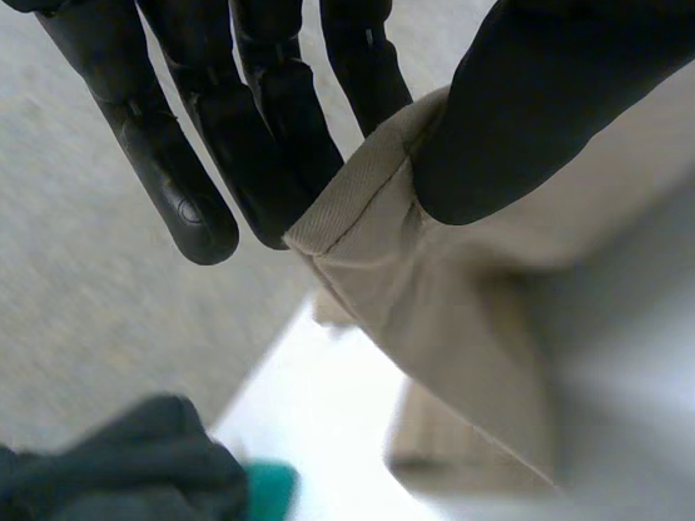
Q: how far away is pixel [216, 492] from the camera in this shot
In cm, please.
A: ~35.8 centimeters
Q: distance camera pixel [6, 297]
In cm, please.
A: ~55.2 centimeters
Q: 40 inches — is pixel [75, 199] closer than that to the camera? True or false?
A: true
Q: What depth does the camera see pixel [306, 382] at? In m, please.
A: ~0.491 meters
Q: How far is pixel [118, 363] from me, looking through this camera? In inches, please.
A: ~23.5 inches
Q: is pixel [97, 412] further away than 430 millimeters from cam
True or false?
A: true
